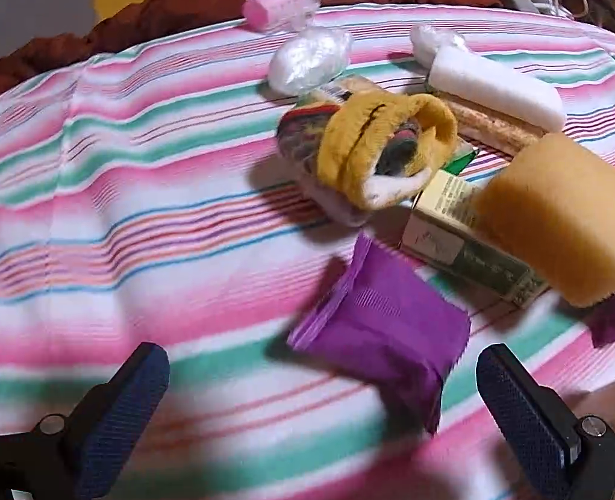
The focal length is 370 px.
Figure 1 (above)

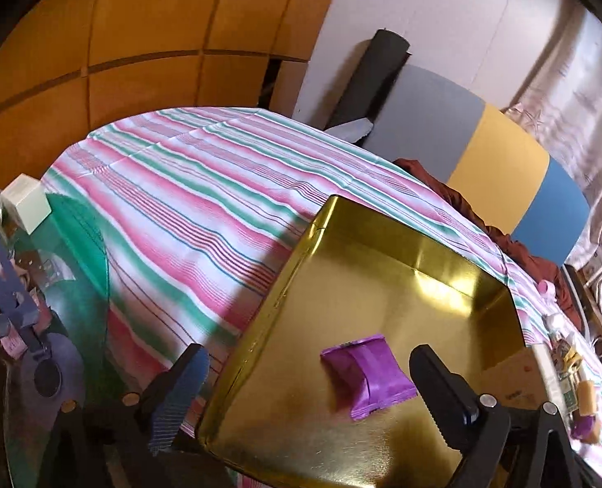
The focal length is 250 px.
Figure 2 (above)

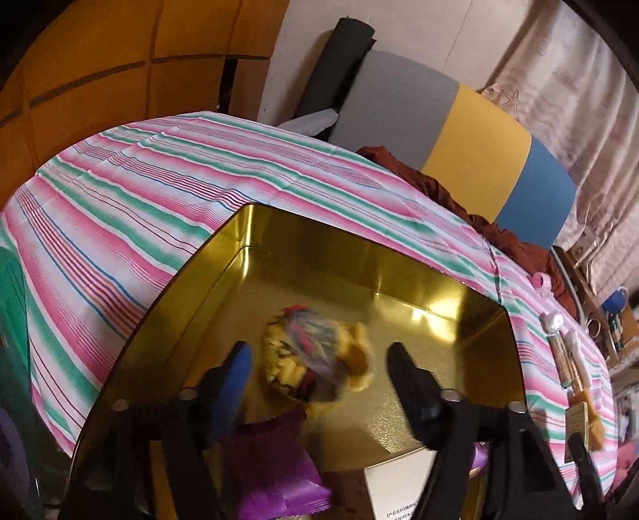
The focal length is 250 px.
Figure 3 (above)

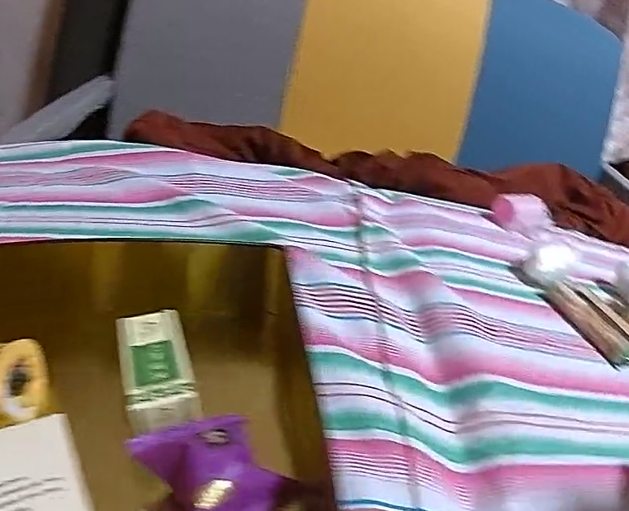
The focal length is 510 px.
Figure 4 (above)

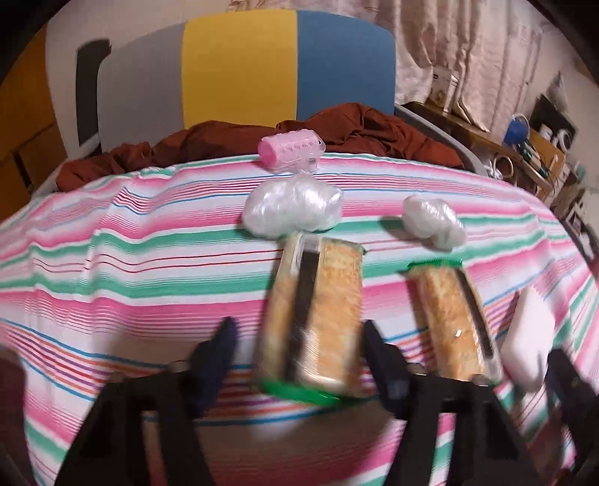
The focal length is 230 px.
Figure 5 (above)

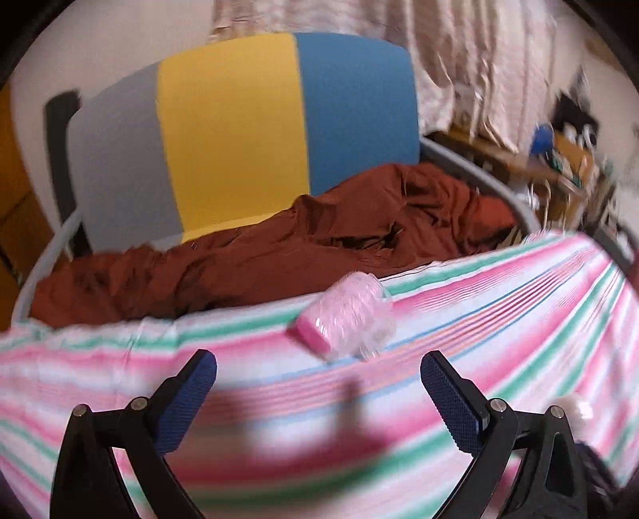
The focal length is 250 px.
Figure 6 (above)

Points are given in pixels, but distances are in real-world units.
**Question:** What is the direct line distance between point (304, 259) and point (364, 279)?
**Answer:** 73mm

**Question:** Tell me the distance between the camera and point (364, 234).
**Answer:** 311mm

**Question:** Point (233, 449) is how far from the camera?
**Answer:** 125mm

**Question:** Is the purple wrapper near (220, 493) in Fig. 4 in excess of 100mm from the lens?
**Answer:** Yes

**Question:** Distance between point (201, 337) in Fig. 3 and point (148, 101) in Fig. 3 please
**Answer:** 777mm

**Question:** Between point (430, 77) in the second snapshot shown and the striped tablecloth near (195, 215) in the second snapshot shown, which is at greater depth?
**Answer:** Point (430, 77) in the second snapshot shown

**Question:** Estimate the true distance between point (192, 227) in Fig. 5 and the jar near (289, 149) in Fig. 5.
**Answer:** 124mm

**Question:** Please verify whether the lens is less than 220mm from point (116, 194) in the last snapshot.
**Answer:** No

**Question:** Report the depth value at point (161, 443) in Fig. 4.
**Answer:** 196mm

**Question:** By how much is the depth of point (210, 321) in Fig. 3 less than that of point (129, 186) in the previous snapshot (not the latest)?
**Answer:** 33mm

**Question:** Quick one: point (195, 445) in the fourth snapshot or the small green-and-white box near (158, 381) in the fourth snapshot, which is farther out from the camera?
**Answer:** The small green-and-white box near (158, 381) in the fourth snapshot

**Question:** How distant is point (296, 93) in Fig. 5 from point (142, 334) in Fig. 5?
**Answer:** 773mm

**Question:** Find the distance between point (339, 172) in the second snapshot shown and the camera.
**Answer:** 448mm

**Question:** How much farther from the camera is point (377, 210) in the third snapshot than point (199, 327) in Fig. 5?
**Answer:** 211mm

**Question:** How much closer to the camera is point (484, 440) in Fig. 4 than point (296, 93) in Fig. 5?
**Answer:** 339mm

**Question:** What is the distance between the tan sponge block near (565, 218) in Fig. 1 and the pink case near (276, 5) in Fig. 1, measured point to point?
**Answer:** 295mm

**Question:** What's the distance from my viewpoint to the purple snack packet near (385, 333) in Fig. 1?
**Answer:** 121mm

